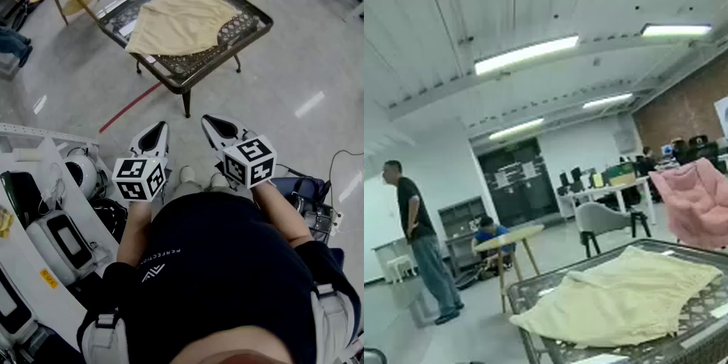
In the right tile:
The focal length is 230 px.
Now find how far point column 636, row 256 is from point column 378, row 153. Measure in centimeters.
481.5 cm.
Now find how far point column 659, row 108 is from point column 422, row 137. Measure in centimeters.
568.4 cm.
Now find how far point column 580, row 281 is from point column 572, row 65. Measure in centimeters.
426.6 cm.
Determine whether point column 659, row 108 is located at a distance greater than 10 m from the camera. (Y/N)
N.
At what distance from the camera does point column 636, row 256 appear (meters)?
0.774 m.
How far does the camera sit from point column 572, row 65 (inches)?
167.3 in.
